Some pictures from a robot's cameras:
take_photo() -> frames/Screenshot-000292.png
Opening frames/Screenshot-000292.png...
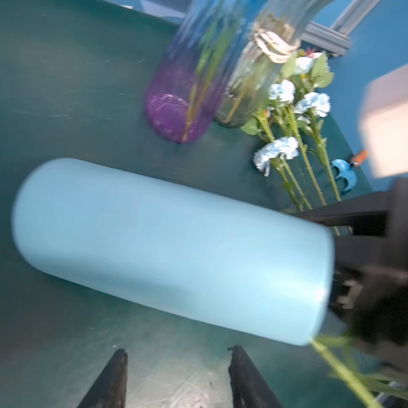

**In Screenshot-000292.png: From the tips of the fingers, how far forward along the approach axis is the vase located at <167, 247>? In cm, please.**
5 centimeters

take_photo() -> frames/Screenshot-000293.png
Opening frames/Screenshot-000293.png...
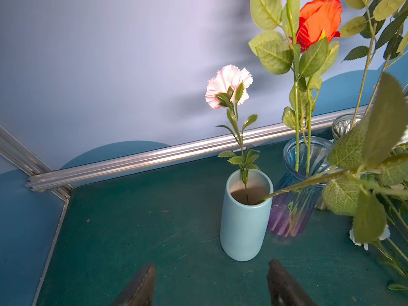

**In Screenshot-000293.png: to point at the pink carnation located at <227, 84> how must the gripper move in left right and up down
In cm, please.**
2 centimeters to the right / 7 centimeters up

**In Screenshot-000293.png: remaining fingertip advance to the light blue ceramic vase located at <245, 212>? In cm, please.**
15 centimeters

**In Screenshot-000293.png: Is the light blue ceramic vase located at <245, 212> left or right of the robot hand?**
right

